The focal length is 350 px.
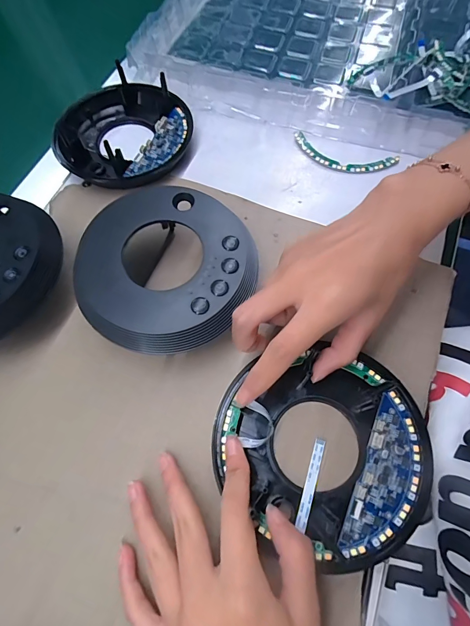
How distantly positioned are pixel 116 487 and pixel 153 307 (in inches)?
4.71

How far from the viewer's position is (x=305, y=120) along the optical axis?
0.341 m

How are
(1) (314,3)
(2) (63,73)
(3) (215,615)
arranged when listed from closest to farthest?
(3) (215,615), (1) (314,3), (2) (63,73)

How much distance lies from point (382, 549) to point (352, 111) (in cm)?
36.8

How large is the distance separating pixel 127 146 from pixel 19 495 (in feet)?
1.052

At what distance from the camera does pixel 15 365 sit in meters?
0.261

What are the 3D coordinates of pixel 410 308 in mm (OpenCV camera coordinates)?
(138, -3, 272)

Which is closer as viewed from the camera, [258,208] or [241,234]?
[241,234]

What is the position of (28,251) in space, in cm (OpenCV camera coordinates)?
(-14.4, -4.3, 24.2)

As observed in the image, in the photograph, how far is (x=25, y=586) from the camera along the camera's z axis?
204mm

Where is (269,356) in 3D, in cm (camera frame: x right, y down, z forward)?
(2.0, 2.5, 19.8)

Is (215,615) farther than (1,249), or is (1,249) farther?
(1,249)

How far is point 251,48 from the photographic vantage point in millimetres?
385

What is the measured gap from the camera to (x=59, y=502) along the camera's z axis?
22.5cm

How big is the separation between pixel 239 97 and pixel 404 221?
0.238m

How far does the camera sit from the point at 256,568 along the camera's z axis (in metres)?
0.171

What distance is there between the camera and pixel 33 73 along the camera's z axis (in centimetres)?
82.3

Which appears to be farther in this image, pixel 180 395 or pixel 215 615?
pixel 180 395

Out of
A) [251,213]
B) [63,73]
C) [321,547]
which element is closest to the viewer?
[321,547]

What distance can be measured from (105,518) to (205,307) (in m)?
0.148

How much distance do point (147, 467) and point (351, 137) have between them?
340mm

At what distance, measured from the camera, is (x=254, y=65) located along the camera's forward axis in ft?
1.230

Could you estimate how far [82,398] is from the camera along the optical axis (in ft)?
0.828
